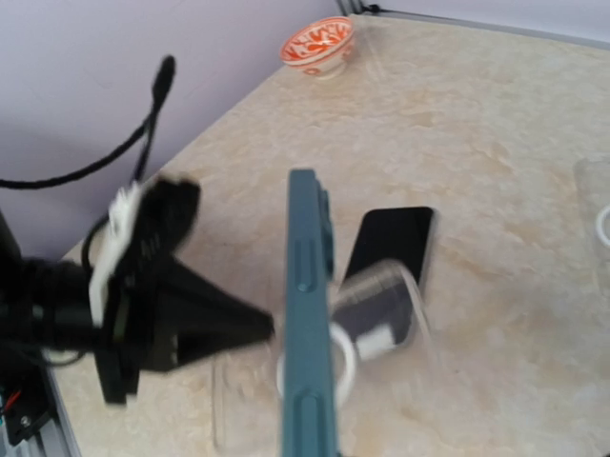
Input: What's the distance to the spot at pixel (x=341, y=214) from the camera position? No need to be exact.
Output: 19 inches
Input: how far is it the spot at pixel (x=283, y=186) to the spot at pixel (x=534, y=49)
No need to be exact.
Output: 14 inches
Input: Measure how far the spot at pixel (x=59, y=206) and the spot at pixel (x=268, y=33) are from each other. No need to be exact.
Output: 17 inches
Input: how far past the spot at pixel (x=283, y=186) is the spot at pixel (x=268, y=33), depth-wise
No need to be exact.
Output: 9 inches
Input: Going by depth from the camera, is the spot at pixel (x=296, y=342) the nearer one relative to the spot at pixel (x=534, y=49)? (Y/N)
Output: Y
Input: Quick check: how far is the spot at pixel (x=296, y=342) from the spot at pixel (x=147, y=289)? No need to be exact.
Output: 8 inches
